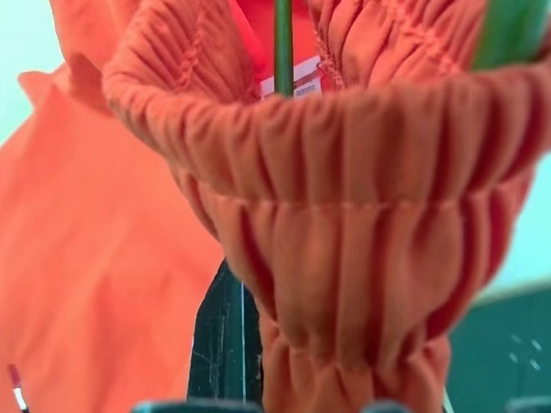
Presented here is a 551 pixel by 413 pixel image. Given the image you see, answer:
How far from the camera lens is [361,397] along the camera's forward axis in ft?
0.219

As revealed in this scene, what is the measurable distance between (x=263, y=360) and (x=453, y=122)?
1.85 inches

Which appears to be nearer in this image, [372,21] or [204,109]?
[204,109]

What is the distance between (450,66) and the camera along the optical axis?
7.7 cm

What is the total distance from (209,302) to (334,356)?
0.080 ft

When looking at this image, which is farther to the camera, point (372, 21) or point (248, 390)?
point (372, 21)

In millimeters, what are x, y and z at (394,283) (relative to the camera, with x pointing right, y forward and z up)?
(20, 69, -13)

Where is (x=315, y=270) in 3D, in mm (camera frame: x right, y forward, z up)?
(6, 66, -10)

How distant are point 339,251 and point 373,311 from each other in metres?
0.012

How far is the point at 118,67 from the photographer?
0.073 meters

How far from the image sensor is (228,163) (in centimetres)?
6.3

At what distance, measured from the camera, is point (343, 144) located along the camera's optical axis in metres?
0.061

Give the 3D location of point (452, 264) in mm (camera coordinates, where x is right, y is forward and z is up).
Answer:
(30, 72, -10)

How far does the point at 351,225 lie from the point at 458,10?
0.046 metres

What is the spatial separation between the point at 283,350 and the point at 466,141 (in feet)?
0.142

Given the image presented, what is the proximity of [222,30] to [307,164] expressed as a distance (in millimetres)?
52

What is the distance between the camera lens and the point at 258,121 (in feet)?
0.198

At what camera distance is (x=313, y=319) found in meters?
0.067

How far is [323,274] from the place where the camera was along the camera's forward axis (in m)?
0.066

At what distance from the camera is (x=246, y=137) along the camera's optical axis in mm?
61
